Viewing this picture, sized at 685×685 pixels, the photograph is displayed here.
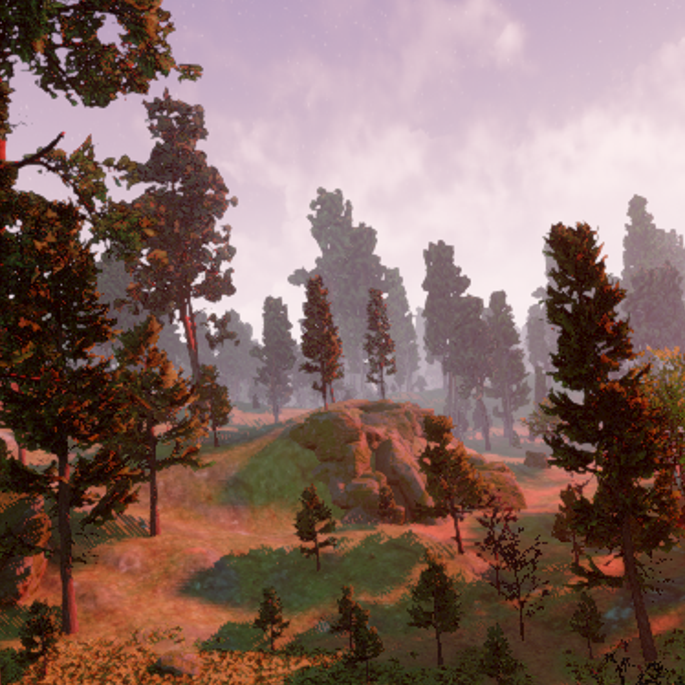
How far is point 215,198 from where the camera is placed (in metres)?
75.4

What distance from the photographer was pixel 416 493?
187ft

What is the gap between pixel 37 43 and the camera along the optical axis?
1431 inches

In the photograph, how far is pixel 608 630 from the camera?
109ft

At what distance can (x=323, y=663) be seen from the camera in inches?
1276

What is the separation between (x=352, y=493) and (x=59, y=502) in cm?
2692

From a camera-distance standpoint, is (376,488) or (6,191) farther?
(376,488)

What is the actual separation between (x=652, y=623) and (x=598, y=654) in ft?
14.4

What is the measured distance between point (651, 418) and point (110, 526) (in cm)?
4011

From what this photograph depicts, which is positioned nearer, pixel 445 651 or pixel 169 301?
pixel 445 651

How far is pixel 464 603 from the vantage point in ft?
128

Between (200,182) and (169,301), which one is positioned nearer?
(169,301)

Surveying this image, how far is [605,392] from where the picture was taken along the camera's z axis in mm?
28373

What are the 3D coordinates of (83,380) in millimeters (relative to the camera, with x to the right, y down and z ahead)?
(-14583, 2336, 36835)

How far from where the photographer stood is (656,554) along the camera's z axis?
4288 centimetres

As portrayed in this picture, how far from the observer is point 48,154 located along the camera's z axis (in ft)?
137

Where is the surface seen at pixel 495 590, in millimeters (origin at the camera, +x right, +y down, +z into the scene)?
(11357, 18213, 40807)

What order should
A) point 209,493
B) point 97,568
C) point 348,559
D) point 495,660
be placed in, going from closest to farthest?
point 495,660 → point 97,568 → point 348,559 → point 209,493

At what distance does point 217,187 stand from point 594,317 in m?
61.5

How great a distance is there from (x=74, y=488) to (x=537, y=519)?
135 feet

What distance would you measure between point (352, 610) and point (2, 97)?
1347 inches

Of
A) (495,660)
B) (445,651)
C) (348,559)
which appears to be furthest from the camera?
(348,559)

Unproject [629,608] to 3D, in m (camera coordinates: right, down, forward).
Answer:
(18.47, 17.17, 34.47)
